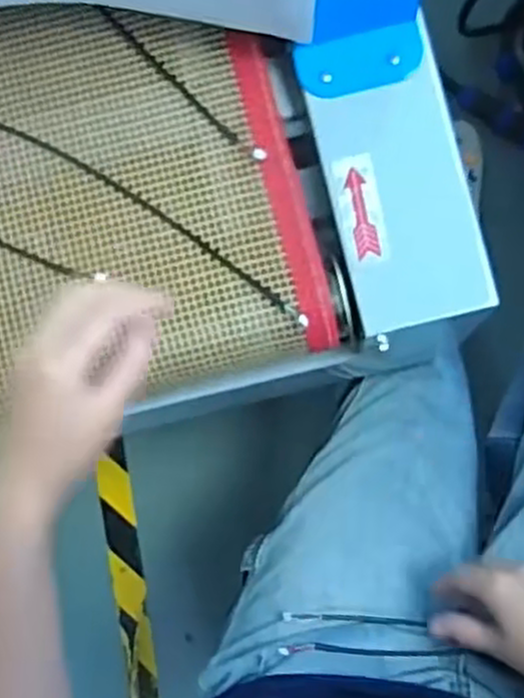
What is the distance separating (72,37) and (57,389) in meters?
0.271

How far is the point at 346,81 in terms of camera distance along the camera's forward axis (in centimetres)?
50.8

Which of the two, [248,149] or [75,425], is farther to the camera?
[248,149]

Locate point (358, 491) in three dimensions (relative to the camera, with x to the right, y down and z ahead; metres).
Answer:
(0.075, 0.111, 0.599)

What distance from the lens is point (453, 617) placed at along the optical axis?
487 mm

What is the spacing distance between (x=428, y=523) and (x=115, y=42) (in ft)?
1.320

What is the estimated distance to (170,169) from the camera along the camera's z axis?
1.703ft

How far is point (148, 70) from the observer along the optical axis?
1.753ft

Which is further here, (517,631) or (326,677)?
(326,677)

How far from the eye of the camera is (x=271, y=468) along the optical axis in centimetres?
98.4

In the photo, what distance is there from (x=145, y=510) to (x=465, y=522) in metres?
0.553

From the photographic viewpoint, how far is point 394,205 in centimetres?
49.1

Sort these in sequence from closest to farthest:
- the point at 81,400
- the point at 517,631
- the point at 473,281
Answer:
the point at 81,400
the point at 517,631
the point at 473,281

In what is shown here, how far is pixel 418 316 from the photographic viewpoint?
1.581 ft

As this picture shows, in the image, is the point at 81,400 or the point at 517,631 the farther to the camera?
the point at 517,631

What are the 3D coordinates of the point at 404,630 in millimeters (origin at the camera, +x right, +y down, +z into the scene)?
(100, 197, 531)

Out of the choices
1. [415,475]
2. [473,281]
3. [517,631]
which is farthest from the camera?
[415,475]

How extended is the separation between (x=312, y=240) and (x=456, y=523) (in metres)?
0.257

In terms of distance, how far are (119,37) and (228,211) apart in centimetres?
13.9

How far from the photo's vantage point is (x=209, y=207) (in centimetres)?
51.1

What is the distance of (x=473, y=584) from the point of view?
472 mm

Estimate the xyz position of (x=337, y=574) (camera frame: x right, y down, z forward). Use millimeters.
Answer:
(55, 163, 552)

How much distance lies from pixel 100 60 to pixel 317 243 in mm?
189
